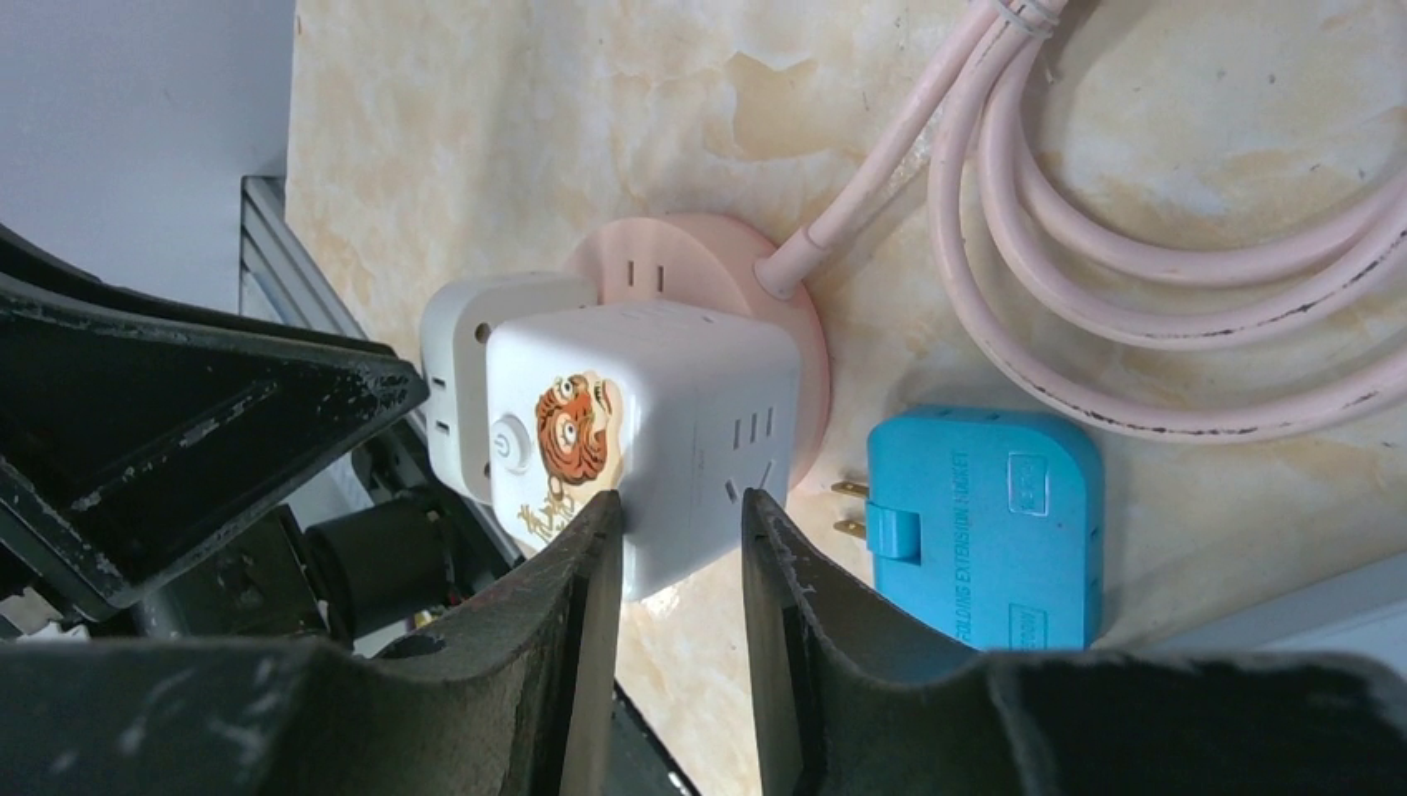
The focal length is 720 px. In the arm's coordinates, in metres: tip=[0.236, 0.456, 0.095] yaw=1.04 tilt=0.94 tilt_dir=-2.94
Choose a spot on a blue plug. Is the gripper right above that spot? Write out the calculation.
Blue plug: at (984, 506)
Spot straight below the gripper: (695, 497)
Gap right in the image ≈ 0.040 m
Gap up in the image ≈ -0.008 m
Image right, in the arm's axes = (cos(yaw), sin(yaw)) = (cos(1.04), sin(1.04)) = (0.506, 0.862)
Image up, in the arm's axes = (-sin(yaw), cos(yaw)) = (-0.862, 0.506)
Move = gap right × image right + gap up × image up = 0.040 × (0.506, 0.862) + (-0.008) × (-0.862, 0.506) = (0.027, 0.030) m
Target = tip + move = (0.236, 0.456) + (0.027, 0.030) = (0.263, 0.486) m
Distance to move = √(0.027² + 0.030²) = 0.040 m
Lined up (within 0.02 m)? 0.040 ≥ 0.02, so no
